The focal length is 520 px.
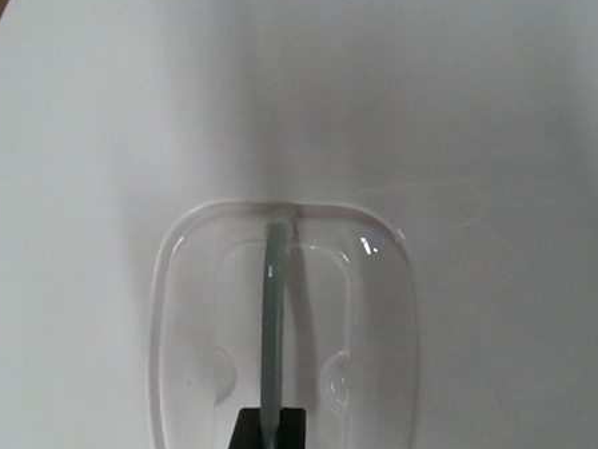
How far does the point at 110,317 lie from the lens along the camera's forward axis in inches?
7.77

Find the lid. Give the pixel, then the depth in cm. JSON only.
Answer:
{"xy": [513, 186], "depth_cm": 18.4}

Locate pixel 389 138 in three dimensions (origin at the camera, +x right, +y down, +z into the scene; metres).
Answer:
(0.032, -0.031, 0.185)

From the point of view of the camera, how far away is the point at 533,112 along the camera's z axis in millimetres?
181

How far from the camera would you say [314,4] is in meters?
0.183

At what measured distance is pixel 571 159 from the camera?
18.2 cm

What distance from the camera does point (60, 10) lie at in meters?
0.190

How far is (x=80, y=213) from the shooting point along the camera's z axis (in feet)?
0.643

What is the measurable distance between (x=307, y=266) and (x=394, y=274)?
3.2 cm

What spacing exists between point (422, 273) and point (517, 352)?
0.046 m

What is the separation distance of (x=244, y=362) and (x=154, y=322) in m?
0.039

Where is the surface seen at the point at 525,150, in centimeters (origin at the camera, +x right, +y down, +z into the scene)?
(8.0, -2.6, 18.2)

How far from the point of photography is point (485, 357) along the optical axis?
0.617ft

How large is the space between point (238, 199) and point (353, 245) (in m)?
0.045

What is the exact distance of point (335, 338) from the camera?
190 millimetres
